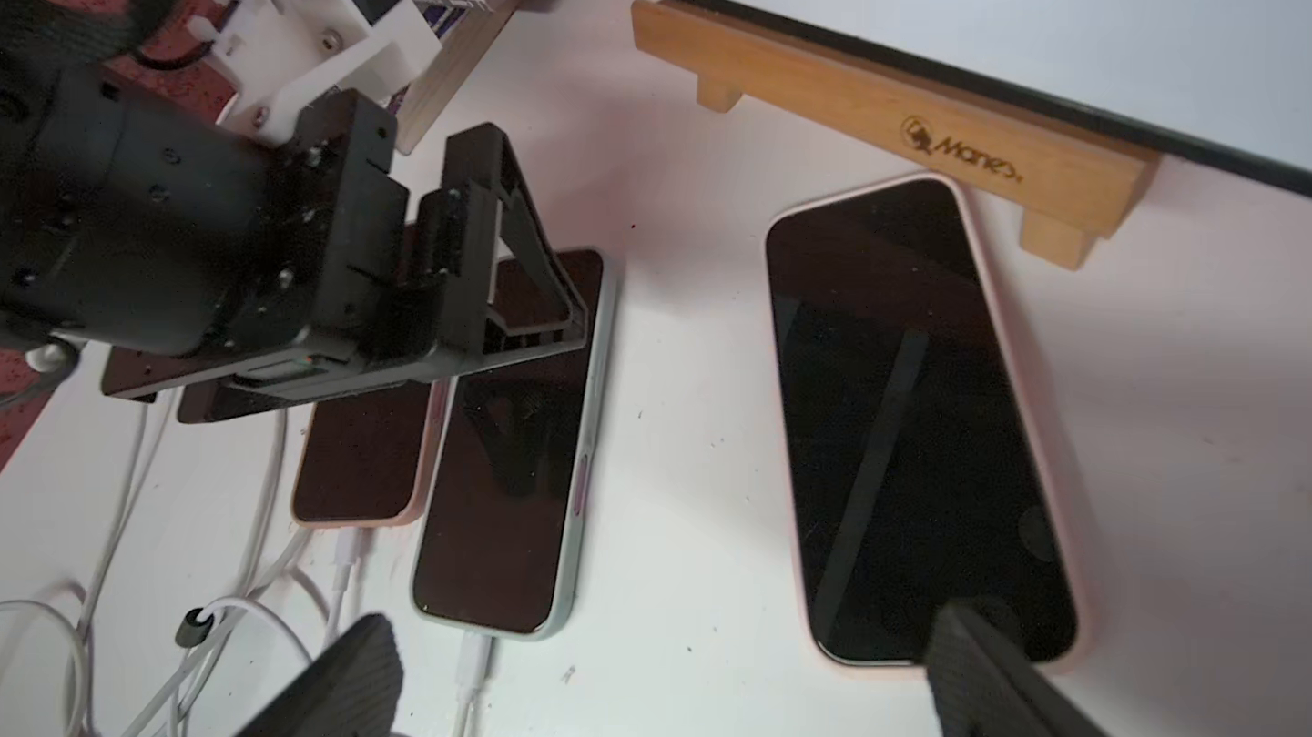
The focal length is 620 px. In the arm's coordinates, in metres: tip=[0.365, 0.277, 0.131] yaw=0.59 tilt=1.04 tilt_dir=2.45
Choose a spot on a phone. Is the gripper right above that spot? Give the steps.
Phone: at (499, 547)
Where the gripper would land: (818, 663)
Offset right in the image: about -0.119 m
Offset up in the image: about 0.036 m
Image right, in the arm's axes = (cos(yaw), sin(yaw)) = (cos(0.59), sin(0.59)) = (0.831, 0.556)
Image up, in the arm's axes = (-sin(yaw), cos(yaw)) = (-0.556, 0.831)
Move = offset right * image right + offset up * image up = -0.119 * (0.831, 0.556) + 0.036 * (-0.556, 0.831) = (-0.119, -0.036) m
Goal = tip + move = (0.365, 0.277) + (-0.119, -0.036) = (0.246, 0.241) m
Distance to move = sqrt((-0.119)^2 + (-0.036)^2) = 0.124 m
Lined up (within 0.02 m)? 0.124 >= 0.02, so no
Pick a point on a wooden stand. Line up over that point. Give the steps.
Wooden stand: at (1045, 164)
Where the gripper would land: (818, 663)
Offset right in the image: about 0.083 m
Offset up in the image: about 0.104 m
Image right, in the arm's axes = (cos(yaw), sin(yaw)) = (cos(0.59), sin(0.59)) = (0.831, 0.556)
Image up, in the arm's axes = (-sin(yaw), cos(yaw)) = (-0.556, 0.831)
Move = offset right * image right + offset up * image up = 0.083 * (0.831, 0.556) + 0.104 * (-0.556, 0.831) = (0.011, 0.133) m
Goal = tip + move = (0.365, 0.277) + (0.011, 0.133) = (0.376, 0.410) m
Distance to move = sqrt(0.011^2 + 0.133^2) = 0.133 m
Lined up already (within 0.02 m)? 0.133 >= 0.02, so no
